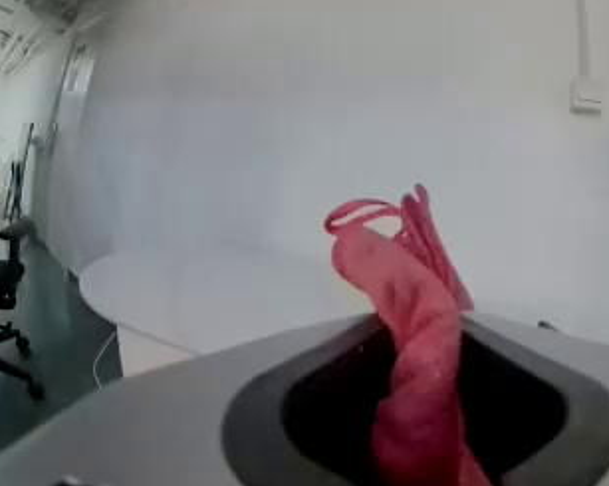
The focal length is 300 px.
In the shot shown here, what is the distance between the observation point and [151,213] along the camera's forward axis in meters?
1.492

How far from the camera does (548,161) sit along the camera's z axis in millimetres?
571

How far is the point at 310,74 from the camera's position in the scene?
0.944 metres

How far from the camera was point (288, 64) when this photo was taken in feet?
3.259

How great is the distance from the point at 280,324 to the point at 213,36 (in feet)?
4.327

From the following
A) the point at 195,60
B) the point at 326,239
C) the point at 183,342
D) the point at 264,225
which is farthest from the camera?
the point at 195,60

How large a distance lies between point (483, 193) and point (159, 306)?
76.6cm

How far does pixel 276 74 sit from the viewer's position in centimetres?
102.6

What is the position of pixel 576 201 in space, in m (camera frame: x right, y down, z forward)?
(0.671, -0.073, 0.544)

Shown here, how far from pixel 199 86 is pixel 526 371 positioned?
4.945ft

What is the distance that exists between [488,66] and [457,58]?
0.326ft

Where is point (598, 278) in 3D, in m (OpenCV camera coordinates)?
(0.717, 0.141, 0.533)

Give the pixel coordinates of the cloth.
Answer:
(415, 399)

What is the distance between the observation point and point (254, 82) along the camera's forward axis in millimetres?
1085

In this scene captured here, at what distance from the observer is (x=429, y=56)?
71.1 centimetres

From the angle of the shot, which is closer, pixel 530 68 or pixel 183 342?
pixel 183 342

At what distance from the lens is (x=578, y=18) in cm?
43.9
